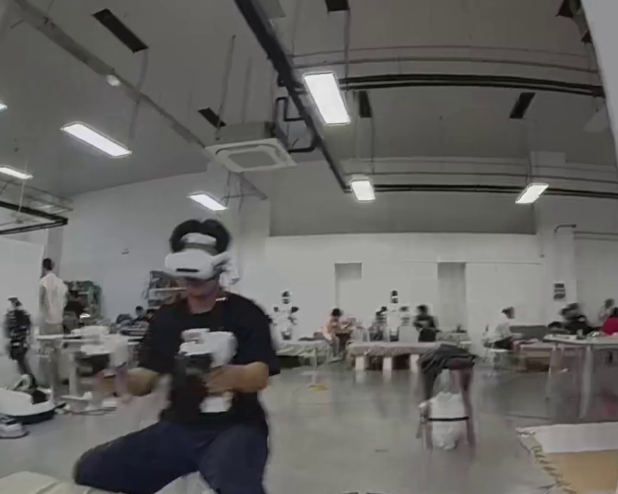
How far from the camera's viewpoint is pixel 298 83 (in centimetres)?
477.0

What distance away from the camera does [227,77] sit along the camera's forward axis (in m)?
7.217

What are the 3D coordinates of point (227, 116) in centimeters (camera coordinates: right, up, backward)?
(-177.8, 286.0, -882.5)

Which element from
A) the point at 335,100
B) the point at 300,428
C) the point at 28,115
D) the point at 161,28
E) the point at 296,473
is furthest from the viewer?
the point at 28,115

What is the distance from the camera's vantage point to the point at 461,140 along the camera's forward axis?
9.509 meters

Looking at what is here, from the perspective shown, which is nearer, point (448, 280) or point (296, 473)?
point (296, 473)

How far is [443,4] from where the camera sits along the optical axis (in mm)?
5231

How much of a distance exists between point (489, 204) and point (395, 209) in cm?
218.6

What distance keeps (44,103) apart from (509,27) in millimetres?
8613

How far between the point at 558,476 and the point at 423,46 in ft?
20.771

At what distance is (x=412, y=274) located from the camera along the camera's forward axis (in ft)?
29.399

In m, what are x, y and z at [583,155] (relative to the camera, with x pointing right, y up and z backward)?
(6.864, 2.653, -9.074)

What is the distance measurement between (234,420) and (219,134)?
16.911ft

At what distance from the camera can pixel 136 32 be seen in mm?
5906

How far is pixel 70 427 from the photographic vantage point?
319.2 centimetres

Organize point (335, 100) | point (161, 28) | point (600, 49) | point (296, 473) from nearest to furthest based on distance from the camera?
point (600, 49) < point (296, 473) < point (335, 100) < point (161, 28)

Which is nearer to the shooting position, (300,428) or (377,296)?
(300,428)

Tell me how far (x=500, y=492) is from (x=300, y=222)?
322.66 inches

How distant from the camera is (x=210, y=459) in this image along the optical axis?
113.6cm

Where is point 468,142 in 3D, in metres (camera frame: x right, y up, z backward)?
(3.772, 2.654, -9.548)

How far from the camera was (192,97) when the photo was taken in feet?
26.400

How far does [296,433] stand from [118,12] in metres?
6.220

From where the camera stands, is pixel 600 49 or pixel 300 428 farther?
pixel 300 428
